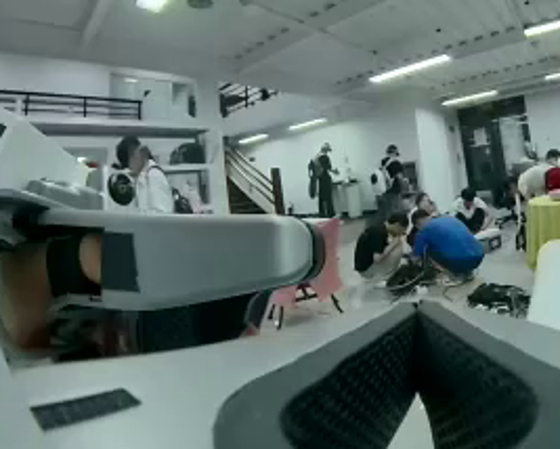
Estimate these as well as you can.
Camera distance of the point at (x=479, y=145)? 468.0 centimeters
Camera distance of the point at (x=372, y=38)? 367.2 centimeters
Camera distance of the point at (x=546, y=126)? 399.7 centimeters
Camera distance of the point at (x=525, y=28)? 229.7 centimeters
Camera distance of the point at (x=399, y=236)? 321.4 centimeters
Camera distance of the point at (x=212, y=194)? 429.4 centimeters
